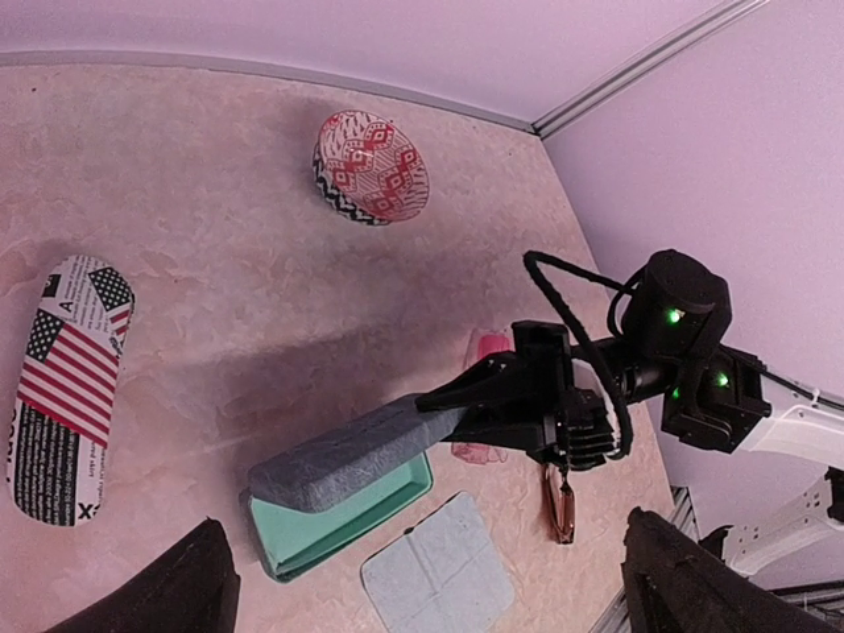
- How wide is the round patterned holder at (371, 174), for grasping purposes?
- 115 millimetres
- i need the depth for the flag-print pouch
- 213 millimetres
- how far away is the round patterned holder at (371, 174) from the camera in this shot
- 445 millimetres
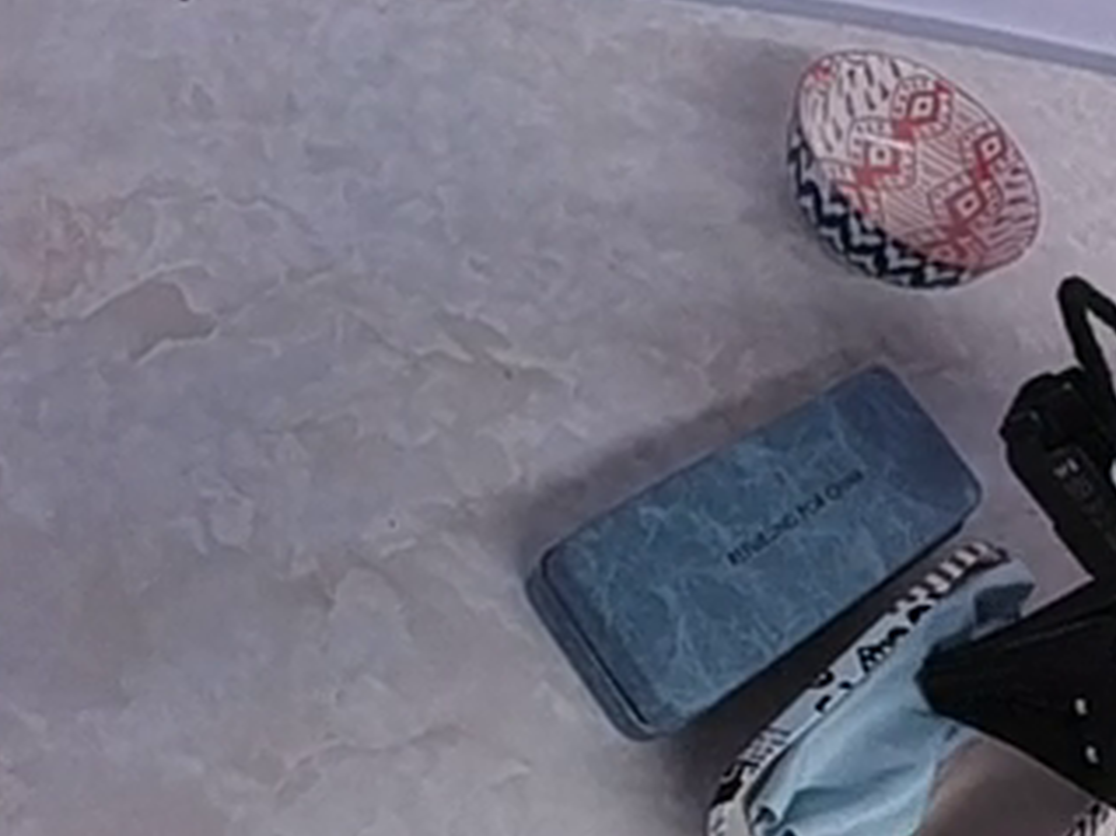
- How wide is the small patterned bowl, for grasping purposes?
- 114 millimetres
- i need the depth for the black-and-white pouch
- 363 millimetres
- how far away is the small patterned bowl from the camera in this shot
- 546 millimetres
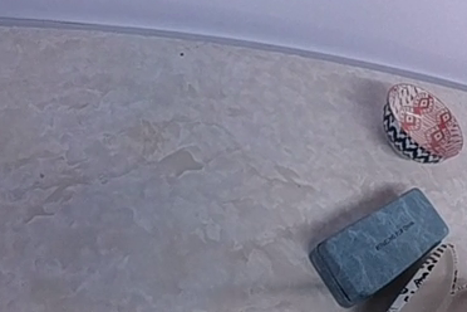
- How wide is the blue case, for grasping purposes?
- 65 millimetres
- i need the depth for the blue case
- 400 millimetres
